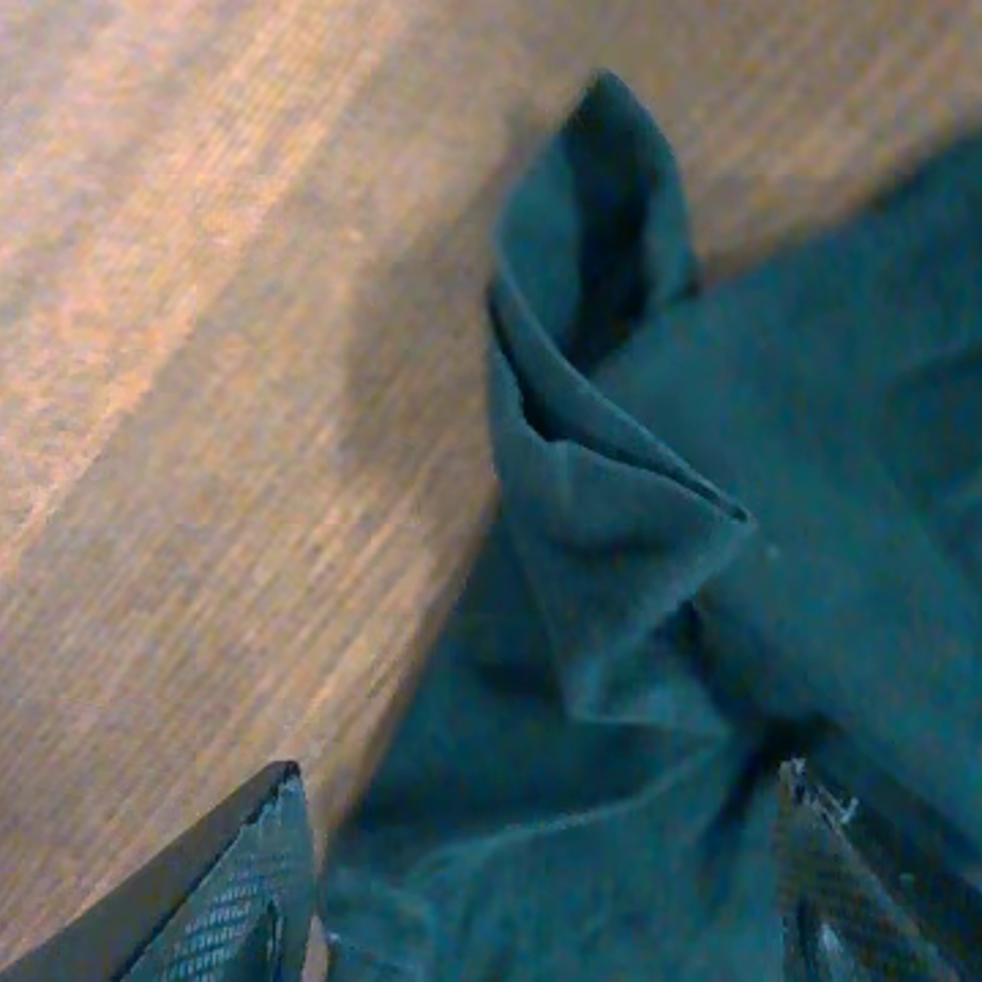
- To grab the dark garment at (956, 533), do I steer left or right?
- To center on the dark garment at (956, 533), the arm must translate right.
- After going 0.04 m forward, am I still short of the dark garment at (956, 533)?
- yes
